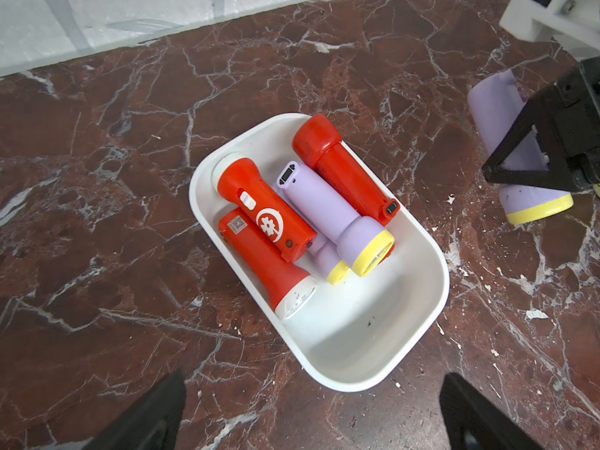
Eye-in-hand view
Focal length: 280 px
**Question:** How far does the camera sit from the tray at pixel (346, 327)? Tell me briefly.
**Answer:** Somewhere near 11.4 in.

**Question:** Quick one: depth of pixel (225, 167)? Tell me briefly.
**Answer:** Depth: 11.1 in.

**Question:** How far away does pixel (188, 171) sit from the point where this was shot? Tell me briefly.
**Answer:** I'd estimate 13.5 in.

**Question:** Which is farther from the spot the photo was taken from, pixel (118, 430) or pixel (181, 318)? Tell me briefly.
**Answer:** Pixel (181, 318), by depth.

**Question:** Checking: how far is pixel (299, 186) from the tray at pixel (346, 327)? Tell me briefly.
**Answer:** Roughly 5.8 in in a straight line.

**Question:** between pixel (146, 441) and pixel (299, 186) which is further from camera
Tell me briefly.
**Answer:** Pixel (299, 186), by depth.

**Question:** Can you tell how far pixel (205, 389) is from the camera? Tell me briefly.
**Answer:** The camera is 10.3 in from pixel (205, 389).

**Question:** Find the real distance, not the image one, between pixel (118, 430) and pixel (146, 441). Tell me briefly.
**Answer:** Best guess: 0.4 in.

